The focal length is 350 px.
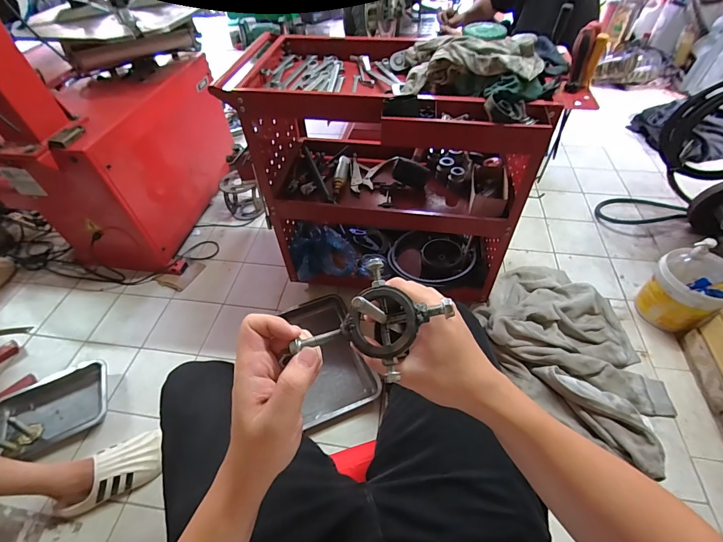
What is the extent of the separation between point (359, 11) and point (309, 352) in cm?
141.3

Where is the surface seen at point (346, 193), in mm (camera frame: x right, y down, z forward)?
(-45, -224, 1013)

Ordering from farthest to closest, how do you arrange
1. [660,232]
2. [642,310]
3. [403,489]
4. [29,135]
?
[660,232], [642,310], [29,135], [403,489]

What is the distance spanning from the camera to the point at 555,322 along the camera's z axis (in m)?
1.03

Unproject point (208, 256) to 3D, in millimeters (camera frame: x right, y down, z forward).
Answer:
(-587, -55, 1339)

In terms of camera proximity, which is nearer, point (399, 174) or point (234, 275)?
point (399, 174)

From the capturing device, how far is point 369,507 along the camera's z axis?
0.40m

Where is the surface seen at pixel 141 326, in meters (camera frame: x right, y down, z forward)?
(-0.723, 0.181, 1.150)

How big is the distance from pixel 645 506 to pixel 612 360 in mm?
872

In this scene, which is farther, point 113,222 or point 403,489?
point 113,222

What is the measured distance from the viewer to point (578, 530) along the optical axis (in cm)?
28.6

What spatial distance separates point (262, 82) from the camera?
83.9 cm

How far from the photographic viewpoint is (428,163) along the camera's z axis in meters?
1.06

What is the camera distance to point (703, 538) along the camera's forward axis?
0.26 m

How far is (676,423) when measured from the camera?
2.966 feet

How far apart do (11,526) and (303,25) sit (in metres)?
2.81

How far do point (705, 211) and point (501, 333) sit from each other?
2.887 ft

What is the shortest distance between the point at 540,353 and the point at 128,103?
1501mm

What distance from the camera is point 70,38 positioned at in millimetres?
1071

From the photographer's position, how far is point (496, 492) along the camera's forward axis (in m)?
0.39

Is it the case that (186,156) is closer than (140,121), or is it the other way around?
(140,121)

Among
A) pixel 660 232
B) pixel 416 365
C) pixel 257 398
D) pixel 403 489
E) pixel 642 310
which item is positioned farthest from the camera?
pixel 660 232

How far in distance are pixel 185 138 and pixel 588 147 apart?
71.84 inches
